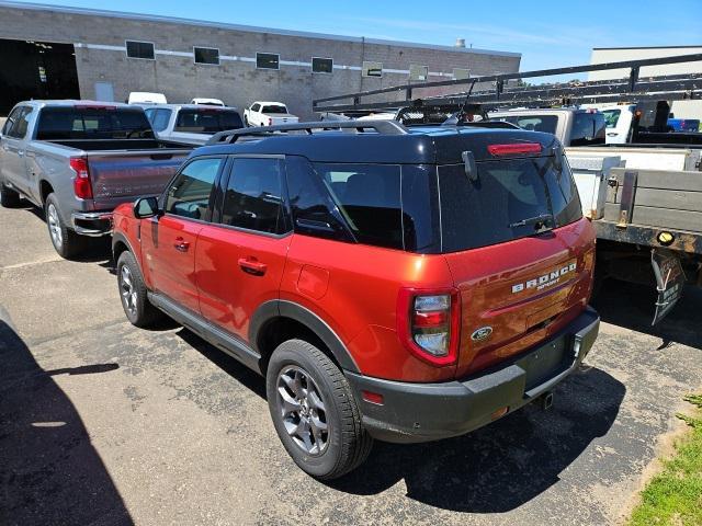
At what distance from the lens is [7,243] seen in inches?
302

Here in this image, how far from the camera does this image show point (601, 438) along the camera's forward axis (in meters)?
3.31

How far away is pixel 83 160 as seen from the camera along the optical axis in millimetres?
5770

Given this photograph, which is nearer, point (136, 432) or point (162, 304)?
point (136, 432)

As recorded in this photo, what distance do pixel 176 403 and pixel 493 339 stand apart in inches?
94.2

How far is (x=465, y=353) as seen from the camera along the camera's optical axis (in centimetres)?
233

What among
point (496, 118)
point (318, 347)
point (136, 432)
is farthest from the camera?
point (496, 118)

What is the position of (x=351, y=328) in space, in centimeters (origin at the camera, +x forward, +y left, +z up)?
(242, 0, -31)

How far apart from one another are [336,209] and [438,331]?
0.83 meters

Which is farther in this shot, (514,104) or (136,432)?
(514,104)

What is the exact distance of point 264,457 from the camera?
122 inches

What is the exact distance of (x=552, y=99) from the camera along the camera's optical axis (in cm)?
858

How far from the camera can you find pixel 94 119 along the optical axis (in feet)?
25.7

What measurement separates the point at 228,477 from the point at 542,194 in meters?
2.44

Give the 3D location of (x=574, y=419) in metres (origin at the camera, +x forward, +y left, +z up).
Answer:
(3.52, -1.56, -1.09)

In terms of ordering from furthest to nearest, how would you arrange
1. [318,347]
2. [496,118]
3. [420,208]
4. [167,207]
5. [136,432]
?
[496,118]
[167,207]
[136,432]
[318,347]
[420,208]

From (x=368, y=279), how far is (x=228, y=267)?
1.27m

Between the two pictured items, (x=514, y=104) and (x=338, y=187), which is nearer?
(x=338, y=187)

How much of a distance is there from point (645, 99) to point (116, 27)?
2787 cm

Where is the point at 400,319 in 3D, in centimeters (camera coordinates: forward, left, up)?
(222, -22, -25)

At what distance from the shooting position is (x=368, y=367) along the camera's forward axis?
2.40 m

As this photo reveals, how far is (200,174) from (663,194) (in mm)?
3690

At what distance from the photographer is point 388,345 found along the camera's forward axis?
2295 mm
